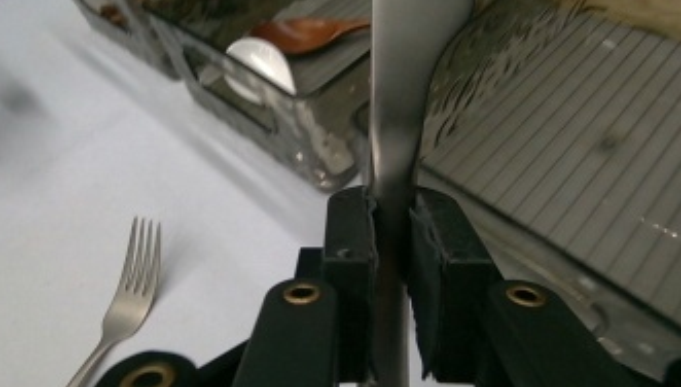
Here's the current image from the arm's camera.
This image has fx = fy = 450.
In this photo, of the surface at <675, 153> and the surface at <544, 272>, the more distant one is the surface at <675, 153>.
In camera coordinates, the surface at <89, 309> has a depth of 24.1 centimetres.
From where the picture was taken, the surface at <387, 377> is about 9.5 centimetres away.
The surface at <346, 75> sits 20.6 centimetres from the camera.
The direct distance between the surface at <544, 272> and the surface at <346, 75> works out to 11.8 centimetres.
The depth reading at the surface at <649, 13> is 30.6 centimetres.
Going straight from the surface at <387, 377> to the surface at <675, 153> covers 24.2 centimetres.
